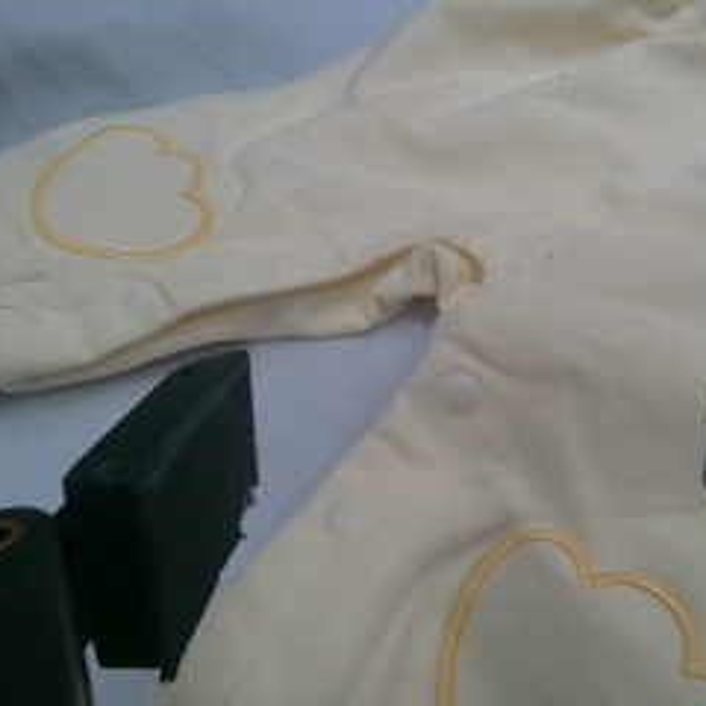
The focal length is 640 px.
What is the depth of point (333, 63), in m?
0.292
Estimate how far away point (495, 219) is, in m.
0.211
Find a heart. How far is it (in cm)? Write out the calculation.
Location: (122, 207)
Edge pixels: (36, 191), (201, 191)
Span in the image = 201 - 36 = 165 px
True span ≈ 5.5 cm
Distance from the camera = focal length · true span / span in the image = 640 · 5.5 / 165 = 21.3 cm
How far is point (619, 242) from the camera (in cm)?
19.0
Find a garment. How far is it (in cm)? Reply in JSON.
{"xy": [669, 183], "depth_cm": 22.8}
